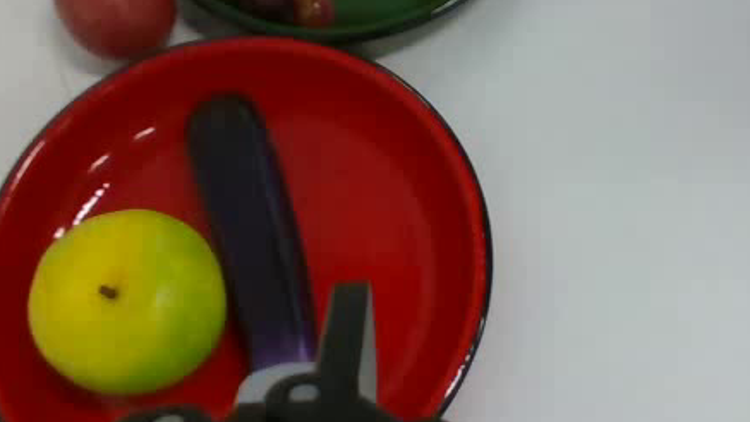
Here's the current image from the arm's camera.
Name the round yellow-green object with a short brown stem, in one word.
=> Apple
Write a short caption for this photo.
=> A gripper reaches over a red plate holding a yellow-green apple and a dark purple eggplant.
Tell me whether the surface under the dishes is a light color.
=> Yes, it's whitish.
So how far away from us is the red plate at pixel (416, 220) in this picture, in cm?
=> The camera is 49.0cm from the red plate at pixel (416, 220).
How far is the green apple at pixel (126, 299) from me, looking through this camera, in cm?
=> That's 43.3cm.
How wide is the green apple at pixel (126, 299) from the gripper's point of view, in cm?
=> 8.1cm or so.
